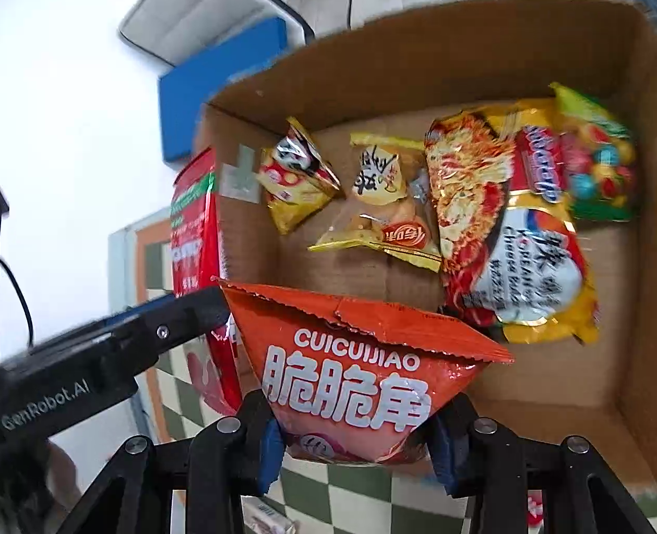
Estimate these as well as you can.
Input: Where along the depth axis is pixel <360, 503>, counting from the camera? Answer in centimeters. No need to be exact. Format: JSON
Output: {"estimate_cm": 29}
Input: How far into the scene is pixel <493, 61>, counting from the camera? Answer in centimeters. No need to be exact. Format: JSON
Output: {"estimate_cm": 16}
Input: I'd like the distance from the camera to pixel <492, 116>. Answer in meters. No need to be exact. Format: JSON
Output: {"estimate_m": 0.19}
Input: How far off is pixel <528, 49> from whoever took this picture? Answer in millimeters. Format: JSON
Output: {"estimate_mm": 136}
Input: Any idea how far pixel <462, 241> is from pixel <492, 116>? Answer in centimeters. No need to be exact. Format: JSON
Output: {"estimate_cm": 10}
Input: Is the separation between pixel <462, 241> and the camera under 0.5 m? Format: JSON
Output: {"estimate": true}
